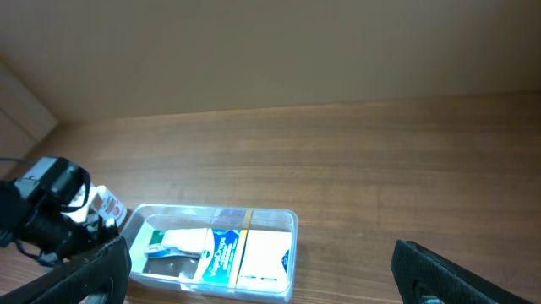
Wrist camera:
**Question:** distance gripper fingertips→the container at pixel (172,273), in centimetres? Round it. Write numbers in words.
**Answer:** forty-five centimetres

